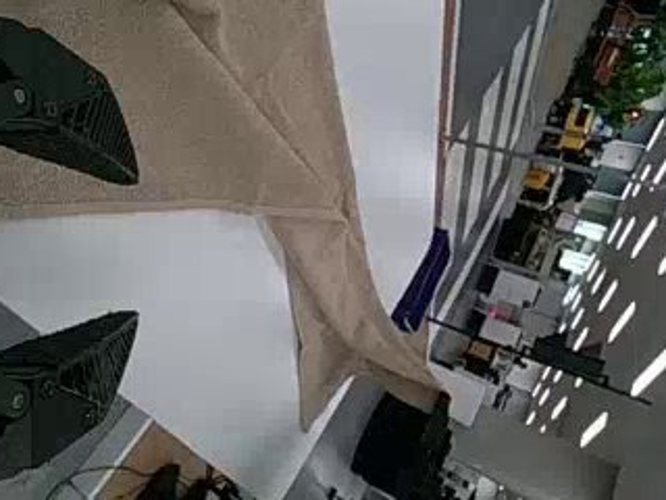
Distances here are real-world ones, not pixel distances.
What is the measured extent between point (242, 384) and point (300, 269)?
14.1cm

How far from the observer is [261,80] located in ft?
1.096

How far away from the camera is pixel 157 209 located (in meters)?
0.292

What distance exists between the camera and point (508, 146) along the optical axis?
654.7cm

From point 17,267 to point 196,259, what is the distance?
139mm

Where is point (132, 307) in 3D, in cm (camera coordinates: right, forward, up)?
(-14.4, 31.2, -4.1)

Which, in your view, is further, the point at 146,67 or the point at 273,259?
the point at 273,259

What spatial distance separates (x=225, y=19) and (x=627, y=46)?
12.593 m

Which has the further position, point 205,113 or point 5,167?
point 205,113

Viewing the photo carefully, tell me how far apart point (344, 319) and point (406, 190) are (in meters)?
0.261

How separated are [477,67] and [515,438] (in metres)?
4.818

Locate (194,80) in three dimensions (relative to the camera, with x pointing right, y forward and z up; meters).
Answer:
(-0.085, 0.270, 0.104)

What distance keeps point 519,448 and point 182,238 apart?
6.811 metres

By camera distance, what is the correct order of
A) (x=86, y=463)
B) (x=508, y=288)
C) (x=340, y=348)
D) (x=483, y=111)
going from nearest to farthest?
(x=340, y=348), (x=86, y=463), (x=483, y=111), (x=508, y=288)

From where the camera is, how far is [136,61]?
24.4 centimetres

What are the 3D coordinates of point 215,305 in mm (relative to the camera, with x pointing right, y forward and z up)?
(-105, 396, -49)

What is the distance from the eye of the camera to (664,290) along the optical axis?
20.636ft

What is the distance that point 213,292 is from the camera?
38.7 cm

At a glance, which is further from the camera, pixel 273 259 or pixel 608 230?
pixel 608 230

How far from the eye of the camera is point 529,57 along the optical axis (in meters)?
5.718

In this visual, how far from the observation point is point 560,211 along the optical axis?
9.469 m

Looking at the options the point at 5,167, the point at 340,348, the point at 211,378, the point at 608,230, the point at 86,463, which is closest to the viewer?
the point at 5,167

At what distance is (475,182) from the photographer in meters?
5.525
